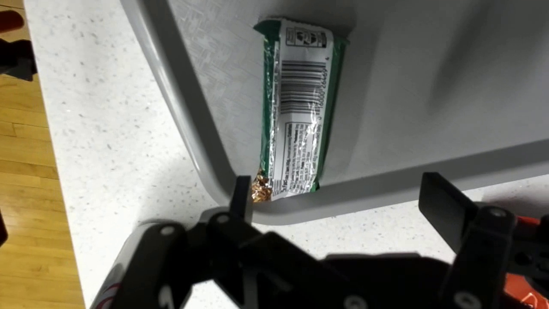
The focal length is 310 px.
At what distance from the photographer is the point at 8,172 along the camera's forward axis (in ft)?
4.27

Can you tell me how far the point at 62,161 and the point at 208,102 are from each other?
4.91 inches

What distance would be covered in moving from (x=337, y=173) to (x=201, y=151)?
103 millimetres

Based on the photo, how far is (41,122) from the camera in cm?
118.9

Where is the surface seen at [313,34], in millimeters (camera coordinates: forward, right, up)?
(176, 20, 65)

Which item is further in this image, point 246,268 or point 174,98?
point 174,98

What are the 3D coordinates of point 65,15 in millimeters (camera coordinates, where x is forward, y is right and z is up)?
(186, -125, 80)

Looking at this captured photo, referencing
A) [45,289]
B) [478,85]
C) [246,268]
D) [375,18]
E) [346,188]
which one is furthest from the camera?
[45,289]

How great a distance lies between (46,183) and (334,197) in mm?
1494

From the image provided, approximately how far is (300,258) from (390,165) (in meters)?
0.17

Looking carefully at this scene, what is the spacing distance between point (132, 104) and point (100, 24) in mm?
51

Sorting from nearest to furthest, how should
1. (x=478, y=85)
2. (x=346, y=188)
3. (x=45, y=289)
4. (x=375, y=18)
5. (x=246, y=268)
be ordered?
1. (x=246, y=268)
2. (x=375, y=18)
3. (x=478, y=85)
4. (x=346, y=188)
5. (x=45, y=289)

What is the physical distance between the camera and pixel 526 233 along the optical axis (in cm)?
11.0

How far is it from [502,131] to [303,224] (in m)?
0.17

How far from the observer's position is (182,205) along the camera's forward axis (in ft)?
0.85

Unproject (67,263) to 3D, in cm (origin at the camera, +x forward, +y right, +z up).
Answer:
(157.8, -105.5, -56.8)

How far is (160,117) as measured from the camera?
0.22 metres

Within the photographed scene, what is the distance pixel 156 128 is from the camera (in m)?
0.22

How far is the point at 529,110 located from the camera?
8.54 inches

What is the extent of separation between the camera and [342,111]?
0.22 metres

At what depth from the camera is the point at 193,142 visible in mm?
208

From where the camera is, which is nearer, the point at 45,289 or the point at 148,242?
the point at 148,242

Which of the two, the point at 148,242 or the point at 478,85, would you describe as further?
the point at 478,85
